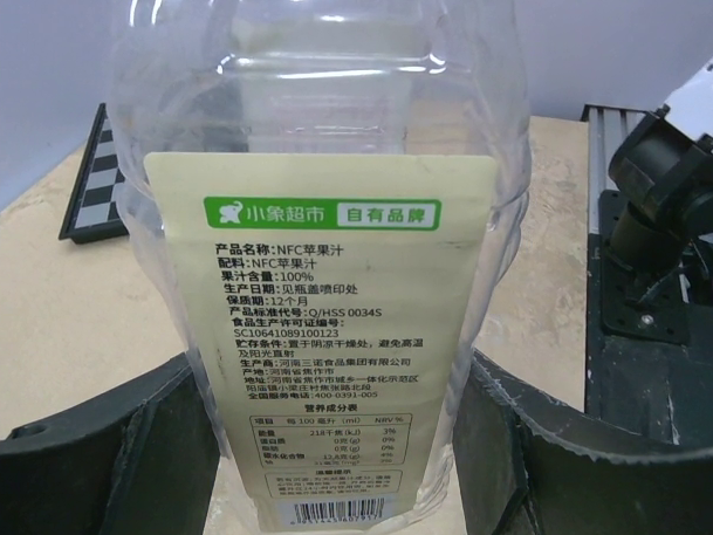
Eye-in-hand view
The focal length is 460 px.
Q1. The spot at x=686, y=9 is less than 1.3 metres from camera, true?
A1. Yes.

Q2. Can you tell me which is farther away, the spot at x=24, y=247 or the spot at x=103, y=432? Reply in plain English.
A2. Ranking the spot at x=24, y=247 and the spot at x=103, y=432 by depth, the farther comes out as the spot at x=24, y=247.

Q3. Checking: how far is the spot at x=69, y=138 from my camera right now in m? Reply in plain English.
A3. The spot at x=69, y=138 has a depth from the camera of 0.686 metres.

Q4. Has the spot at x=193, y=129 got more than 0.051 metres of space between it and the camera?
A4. Yes.

